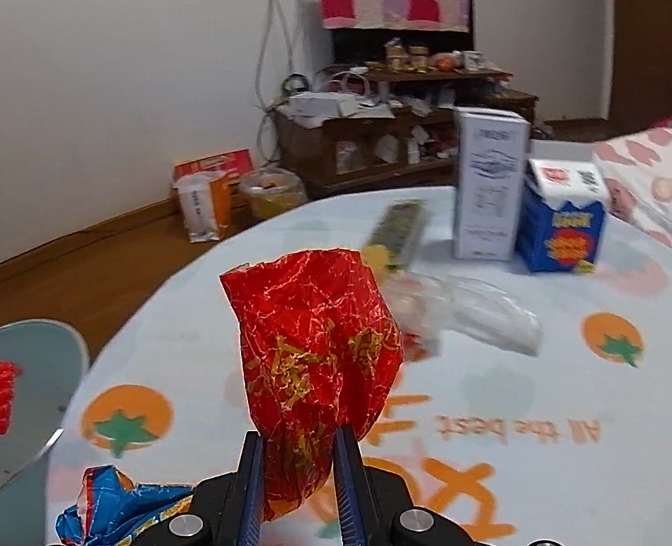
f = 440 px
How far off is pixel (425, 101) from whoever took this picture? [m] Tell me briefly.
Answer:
It's about 2.028 meters away.
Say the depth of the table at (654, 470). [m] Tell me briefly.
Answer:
0.187 meters or so.
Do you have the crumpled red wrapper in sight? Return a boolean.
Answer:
True
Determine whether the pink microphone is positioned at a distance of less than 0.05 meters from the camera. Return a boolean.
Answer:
I can't answer that: there isn't a pink microphone in the photo.
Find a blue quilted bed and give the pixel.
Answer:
I can't spot any blue quilted bed.
